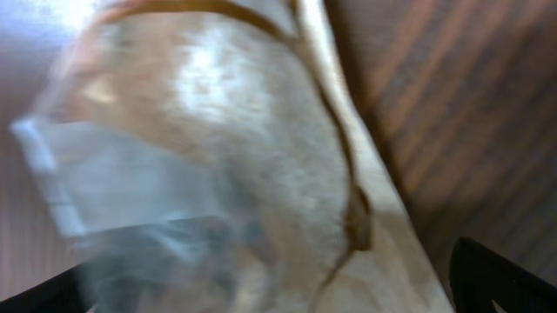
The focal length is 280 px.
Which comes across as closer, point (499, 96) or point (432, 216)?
point (499, 96)

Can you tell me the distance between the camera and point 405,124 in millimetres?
106

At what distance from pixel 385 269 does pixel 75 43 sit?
158 millimetres

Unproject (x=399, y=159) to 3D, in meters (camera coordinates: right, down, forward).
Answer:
(0.047, 0.001, 0.111)

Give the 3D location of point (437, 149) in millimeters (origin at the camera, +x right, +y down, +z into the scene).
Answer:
(60, -3, 107)

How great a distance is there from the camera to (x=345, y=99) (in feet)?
0.325

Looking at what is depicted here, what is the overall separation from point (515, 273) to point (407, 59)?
7.0cm

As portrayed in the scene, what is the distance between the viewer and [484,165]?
0.106 m

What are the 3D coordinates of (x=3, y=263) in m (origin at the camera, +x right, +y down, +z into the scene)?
(-0.182, 0.070, 0.184)

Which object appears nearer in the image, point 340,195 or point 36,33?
point 340,195

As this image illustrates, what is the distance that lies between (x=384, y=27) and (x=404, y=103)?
2.7cm

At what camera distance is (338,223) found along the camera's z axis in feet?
0.311

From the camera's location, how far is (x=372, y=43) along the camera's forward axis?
0.098 metres

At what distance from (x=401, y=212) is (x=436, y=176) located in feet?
0.064

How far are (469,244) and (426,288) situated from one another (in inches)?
2.36

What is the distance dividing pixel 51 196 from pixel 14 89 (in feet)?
0.188

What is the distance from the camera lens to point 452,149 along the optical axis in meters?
0.106

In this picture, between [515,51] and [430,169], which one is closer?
[515,51]

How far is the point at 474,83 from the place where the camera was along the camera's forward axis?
3.80 inches

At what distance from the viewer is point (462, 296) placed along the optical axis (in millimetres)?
86

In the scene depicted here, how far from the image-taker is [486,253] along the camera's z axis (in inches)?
3.07
